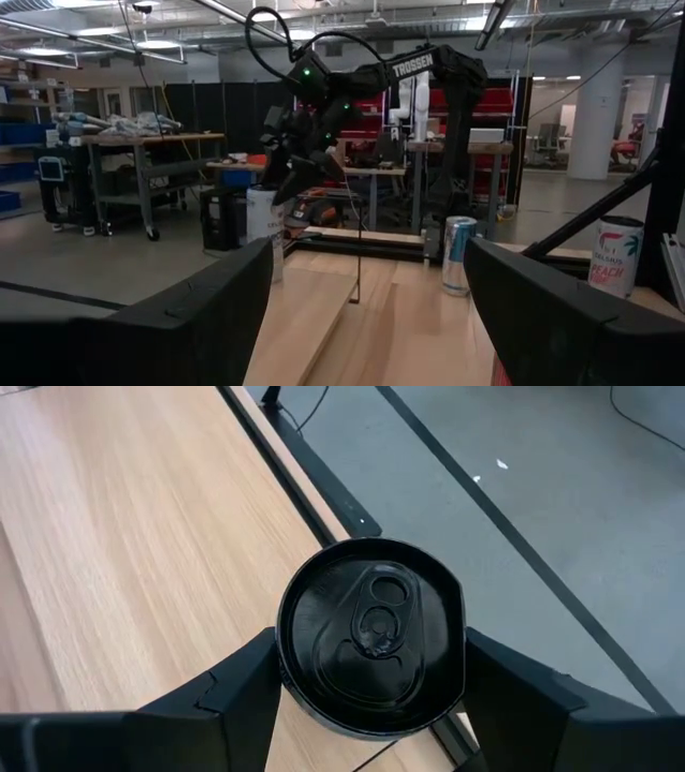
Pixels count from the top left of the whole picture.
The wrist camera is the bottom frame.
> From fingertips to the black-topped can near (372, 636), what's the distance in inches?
0.8 in
